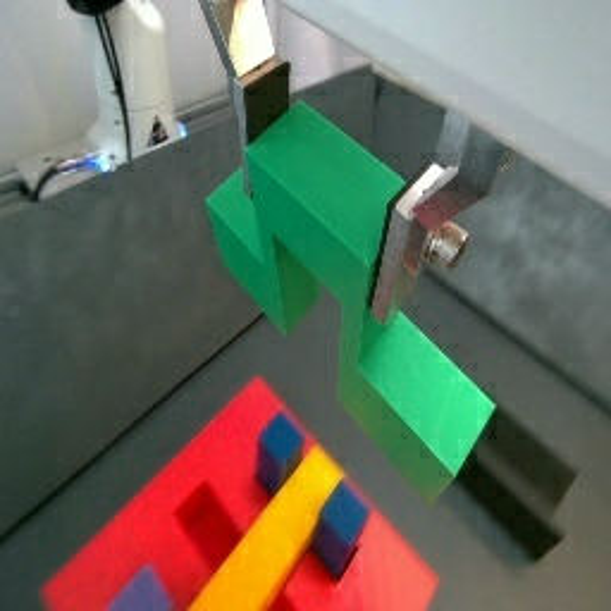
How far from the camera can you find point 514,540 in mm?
401

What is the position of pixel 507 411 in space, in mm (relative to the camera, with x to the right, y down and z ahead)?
(253, 94, 448)

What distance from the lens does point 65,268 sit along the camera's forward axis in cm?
39.1

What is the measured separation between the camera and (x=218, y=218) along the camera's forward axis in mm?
219

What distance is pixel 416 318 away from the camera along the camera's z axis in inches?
22.66

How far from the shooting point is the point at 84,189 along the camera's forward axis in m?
0.405

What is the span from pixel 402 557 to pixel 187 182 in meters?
0.398

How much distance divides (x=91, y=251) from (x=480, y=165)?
417 mm

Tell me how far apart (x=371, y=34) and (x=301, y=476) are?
300 millimetres

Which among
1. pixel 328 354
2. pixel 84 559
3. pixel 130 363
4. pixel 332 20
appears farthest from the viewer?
pixel 328 354

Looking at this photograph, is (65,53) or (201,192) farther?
(65,53)

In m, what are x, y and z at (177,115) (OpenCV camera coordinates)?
(-0.281, -0.337, 0.867)

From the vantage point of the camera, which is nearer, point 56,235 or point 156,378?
point 56,235

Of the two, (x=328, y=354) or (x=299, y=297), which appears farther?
(x=328, y=354)

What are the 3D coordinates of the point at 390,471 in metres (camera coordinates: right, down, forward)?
(0.107, 0.142, 0.432)

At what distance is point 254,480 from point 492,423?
29.8cm

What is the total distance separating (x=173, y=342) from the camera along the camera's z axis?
0.458m

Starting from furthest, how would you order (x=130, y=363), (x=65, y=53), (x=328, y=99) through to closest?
(x=65, y=53), (x=328, y=99), (x=130, y=363)

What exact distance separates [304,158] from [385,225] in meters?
0.047

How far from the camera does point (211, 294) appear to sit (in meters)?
0.491

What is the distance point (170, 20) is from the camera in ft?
2.595

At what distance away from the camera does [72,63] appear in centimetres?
71.9
